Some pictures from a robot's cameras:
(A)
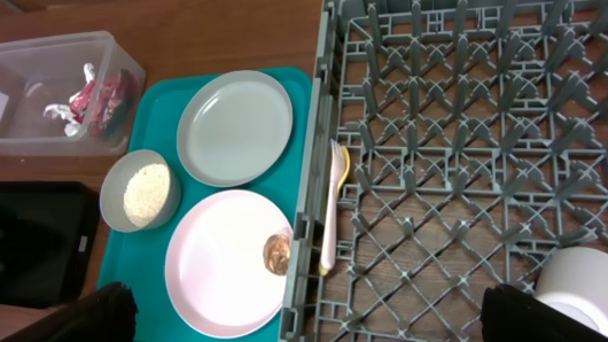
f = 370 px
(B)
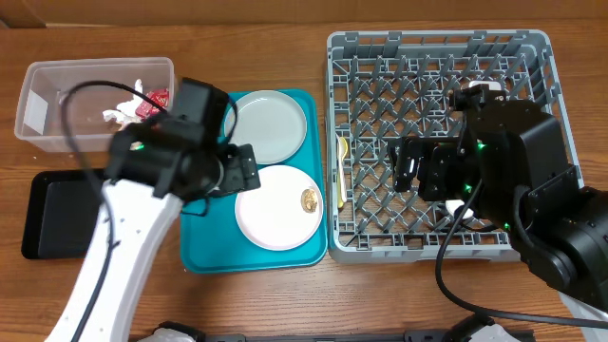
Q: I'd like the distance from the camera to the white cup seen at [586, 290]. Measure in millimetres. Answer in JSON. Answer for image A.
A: {"estimate_mm": 287}
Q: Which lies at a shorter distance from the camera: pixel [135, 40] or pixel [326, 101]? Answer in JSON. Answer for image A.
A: {"estimate": "pixel [326, 101]"}
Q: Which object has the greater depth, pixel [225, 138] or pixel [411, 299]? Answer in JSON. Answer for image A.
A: {"estimate": "pixel [225, 138]"}
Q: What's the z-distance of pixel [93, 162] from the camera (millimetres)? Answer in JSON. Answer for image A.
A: {"estimate_mm": 634}
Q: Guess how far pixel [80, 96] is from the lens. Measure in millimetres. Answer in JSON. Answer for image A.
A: {"estimate_mm": 595}
